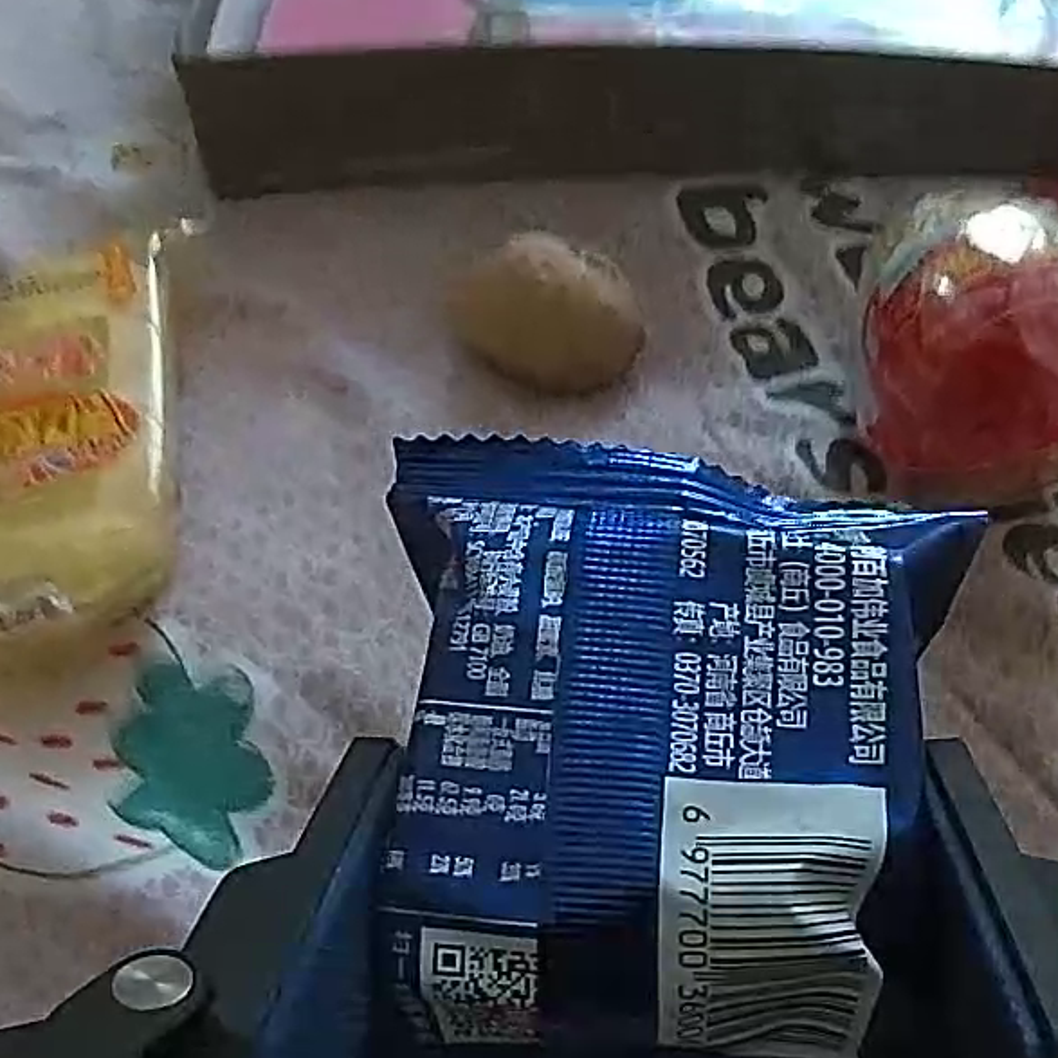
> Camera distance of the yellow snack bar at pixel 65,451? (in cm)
16.4cm from the camera.
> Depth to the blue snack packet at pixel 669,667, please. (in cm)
11.0cm from the camera.
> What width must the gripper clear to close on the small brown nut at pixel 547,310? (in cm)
Around 3.9cm, I'd say.
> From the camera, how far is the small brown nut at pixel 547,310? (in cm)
20.8cm, roughly.
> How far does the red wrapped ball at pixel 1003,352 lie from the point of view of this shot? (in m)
Its depth is about 0.168m.
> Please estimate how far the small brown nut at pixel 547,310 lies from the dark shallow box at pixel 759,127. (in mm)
Roughly 79mm.
